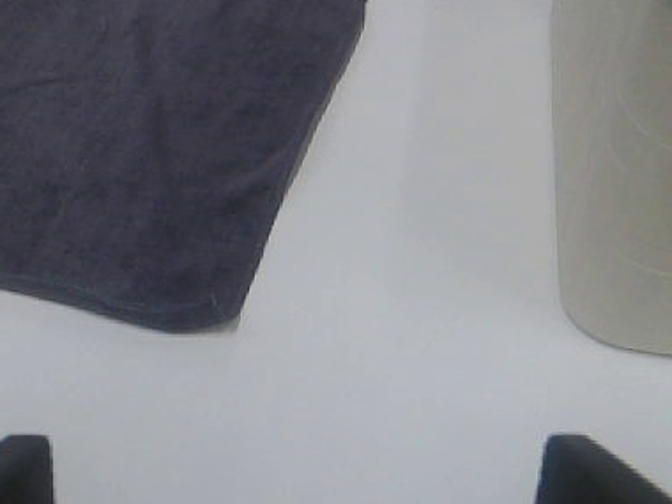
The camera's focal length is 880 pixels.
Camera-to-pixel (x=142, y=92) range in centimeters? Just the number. 55.6
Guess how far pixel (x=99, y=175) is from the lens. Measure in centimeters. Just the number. 50.4
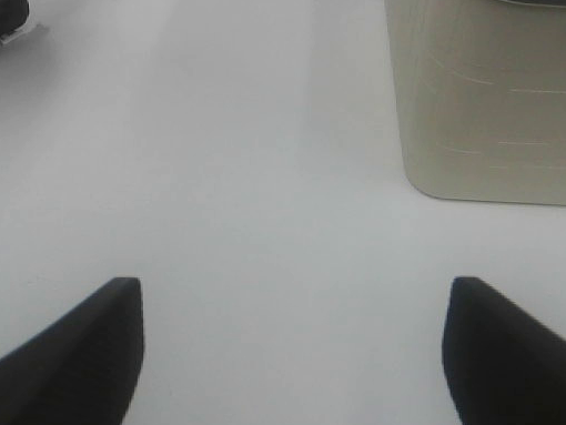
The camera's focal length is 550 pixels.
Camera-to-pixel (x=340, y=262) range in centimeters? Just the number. 41.5
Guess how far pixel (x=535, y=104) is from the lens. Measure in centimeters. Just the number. 34.9
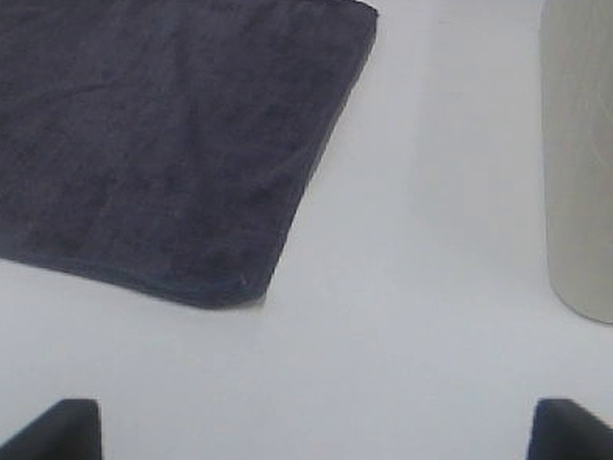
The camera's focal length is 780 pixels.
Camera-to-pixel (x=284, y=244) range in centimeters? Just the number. 47.4
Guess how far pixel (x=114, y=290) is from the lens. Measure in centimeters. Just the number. 44.8
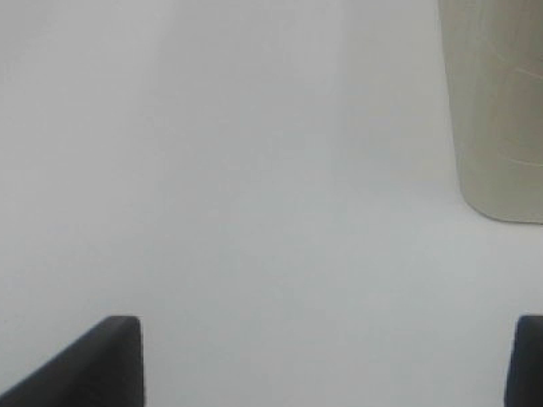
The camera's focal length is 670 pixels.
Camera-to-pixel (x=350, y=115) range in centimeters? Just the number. 51.3
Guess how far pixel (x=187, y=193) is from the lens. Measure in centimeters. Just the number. 46.9
